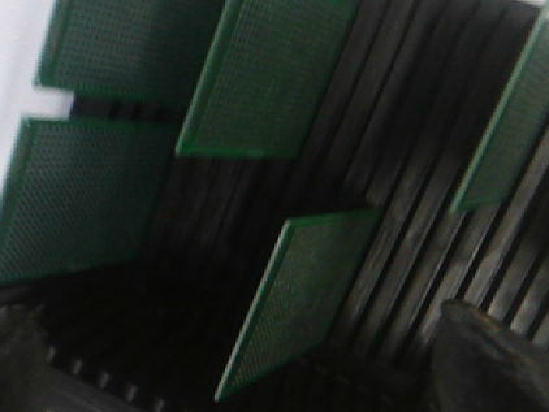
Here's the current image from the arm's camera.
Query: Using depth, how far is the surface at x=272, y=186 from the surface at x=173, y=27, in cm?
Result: approximately 7.5 cm
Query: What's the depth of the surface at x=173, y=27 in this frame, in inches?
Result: approximately 8.6 in
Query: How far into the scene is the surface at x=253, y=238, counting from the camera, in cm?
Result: approximately 25.9 cm
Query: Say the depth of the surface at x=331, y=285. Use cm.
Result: approximately 23.7 cm
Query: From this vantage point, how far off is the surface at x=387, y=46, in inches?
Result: approximately 9.5 in
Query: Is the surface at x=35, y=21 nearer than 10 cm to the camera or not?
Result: no
